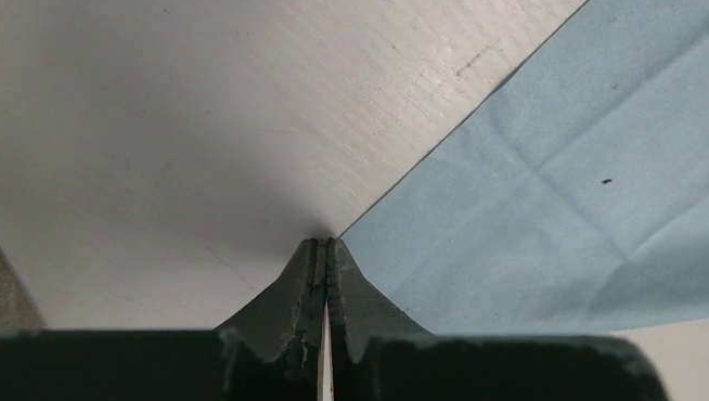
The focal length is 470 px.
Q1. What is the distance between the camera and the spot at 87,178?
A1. 12.8 centimetres.

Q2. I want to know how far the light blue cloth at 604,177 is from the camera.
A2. 14.9 centimetres.

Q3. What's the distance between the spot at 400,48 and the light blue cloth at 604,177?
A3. 7.9 centimetres.

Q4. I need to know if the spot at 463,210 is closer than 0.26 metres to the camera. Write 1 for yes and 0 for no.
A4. 1

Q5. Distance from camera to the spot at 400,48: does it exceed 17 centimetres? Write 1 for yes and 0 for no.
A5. 0

